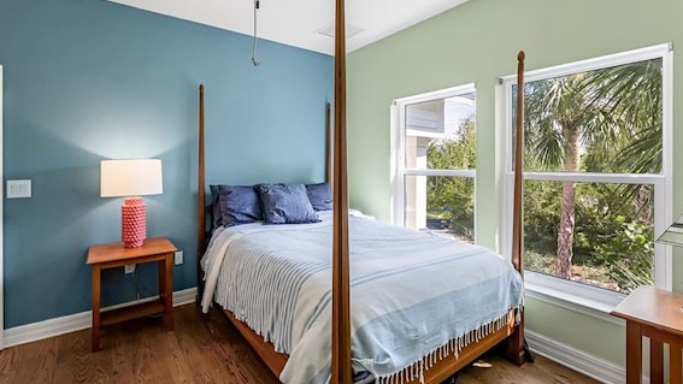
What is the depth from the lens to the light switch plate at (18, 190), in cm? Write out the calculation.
Opposite edges: (6, 188), (31, 188)
Physical span across the line of sight: about 18.1 cm
Span in the image = 31 - 6 = 25 px
Focal length: about 330 px
Distance = focal length * physical span / span in the image = 330 * 18.1 / 25 = 238.9 cm
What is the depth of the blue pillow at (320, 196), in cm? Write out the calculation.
Opposite edges: (318, 183), (318, 211)
Physical span across the line of sight: about 29.4 cm
Span in the image = 211 - 183 = 28 px
Distance = focal length * physical span / span in the image = 330 * 29.4 / 28 = 346.5 cm
